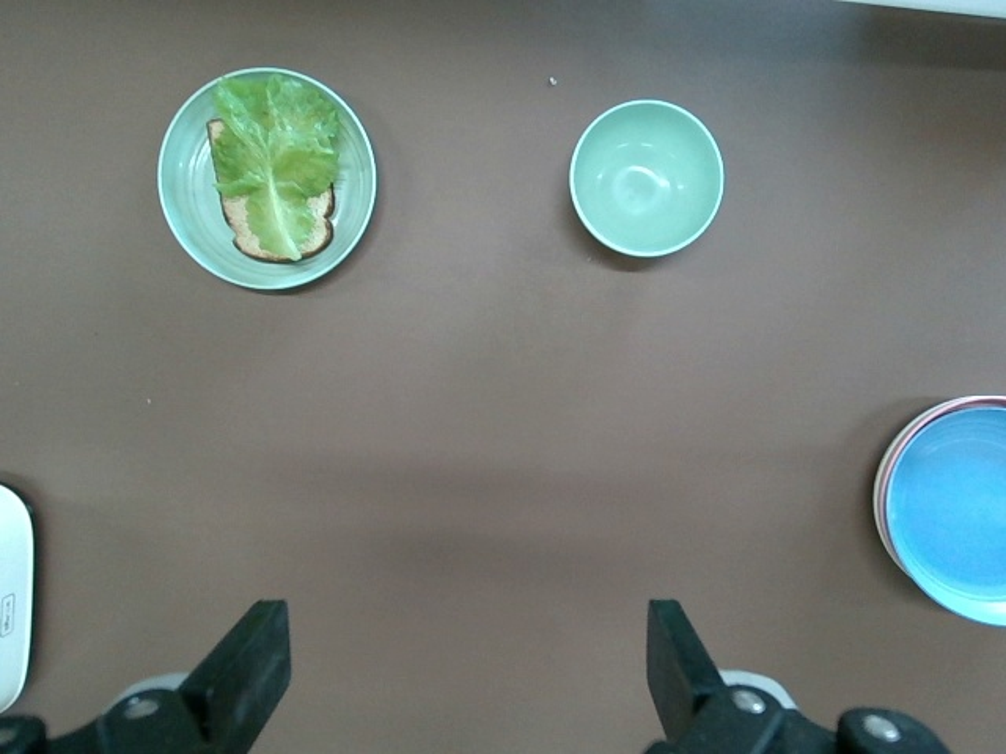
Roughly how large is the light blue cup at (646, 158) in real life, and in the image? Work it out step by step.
Actual size ≈ 13.6 cm
Edges: (646, 101), (646, 256)
Size in pixels = 256 − 101 = 155 px
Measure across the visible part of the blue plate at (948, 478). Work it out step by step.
Actual size ≈ 17.9 cm
Edges: (946, 415), (946, 607)
Size in pixels = 607 − 415 = 192 px
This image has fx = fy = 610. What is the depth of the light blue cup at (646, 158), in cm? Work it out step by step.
Distance from the camera = focal length × actual size ÷ size in pixels = 610 × 13.6 ÷ 155 = 53.5 cm
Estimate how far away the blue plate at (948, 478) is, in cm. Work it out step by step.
Distance from the camera = focal length × actual size ÷ size in pixels = 610 × 17.9 ÷ 192 = 56.9 cm
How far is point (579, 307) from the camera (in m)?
0.583
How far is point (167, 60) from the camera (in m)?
0.568
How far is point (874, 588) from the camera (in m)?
0.601
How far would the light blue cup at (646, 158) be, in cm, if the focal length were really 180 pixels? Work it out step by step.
Distance from the camera = focal length × actual size ÷ size in pixels = 180 × 13.6 ÷ 155 = 15.8 cm
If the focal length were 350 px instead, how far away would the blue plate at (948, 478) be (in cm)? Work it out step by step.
Distance from the camera = focal length × actual size ÷ size in pixels = 350 × 17.9 ÷ 192 = 32.6 cm
